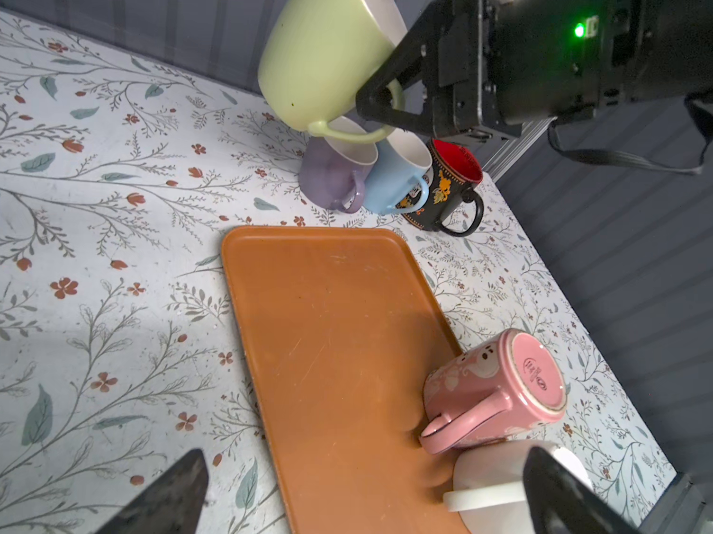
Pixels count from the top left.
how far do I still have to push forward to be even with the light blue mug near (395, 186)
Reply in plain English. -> I'd say 400 millimeters.
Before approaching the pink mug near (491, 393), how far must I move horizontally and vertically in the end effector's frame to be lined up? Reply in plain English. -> Aligning the claw with the pink mug near (491, 393) in the tool frame takes 117 millimeters to the right and 125 millimeters down.
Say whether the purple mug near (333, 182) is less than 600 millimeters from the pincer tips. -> Yes.
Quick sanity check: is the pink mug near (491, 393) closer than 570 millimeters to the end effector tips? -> Yes.
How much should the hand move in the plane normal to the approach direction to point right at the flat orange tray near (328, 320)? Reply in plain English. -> It's 37 millimeters to the left and 103 millimeters down in the gripper's frame.
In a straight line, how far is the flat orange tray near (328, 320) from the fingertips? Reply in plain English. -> Close to 261 millimeters.
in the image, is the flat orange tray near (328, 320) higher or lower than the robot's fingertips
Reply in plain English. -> In the image, the flat orange tray near (328, 320) appears higher than the robot's fingertips.
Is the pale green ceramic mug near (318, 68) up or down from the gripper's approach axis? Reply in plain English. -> It's up.
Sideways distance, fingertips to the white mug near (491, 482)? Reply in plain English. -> That's 117 millimeters to the right.
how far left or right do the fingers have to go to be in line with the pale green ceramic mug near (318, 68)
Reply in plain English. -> Probably 29 millimeters to the left.
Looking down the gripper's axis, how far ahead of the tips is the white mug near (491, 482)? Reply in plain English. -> Approximately 122 millimeters.
